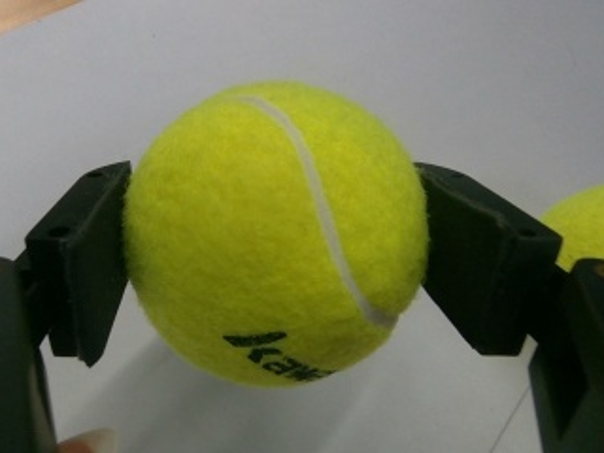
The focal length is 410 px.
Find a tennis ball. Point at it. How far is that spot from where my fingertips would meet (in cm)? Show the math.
Where the fingertips would meet: at (261, 208), depth ≈ 10.8 cm
Tennis ball: at (274, 218), depth ≈ 5.8 cm
Forward = object depth - fingertip depth = 5.8 - 10.8 = -5.0 cm
Right of the fingertips ≈ 0.0 cm
Down from the fingertips ≈ 0.3 cm
Total distance = √(forward² + right² + down²) = √((-5.0)² + 0.0² + 0.3²) = 5.0 cm
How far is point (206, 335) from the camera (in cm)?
6.6
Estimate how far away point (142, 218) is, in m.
0.070
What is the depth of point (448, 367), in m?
0.159
